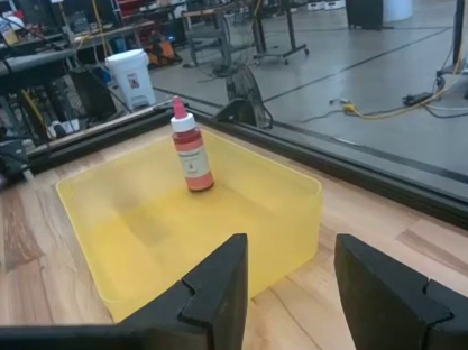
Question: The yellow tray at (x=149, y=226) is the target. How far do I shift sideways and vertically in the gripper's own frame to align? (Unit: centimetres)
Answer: 13.5 centimeters to the left; 13.6 centimeters down.

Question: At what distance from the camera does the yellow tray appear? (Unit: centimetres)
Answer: 41.9 centimeters.

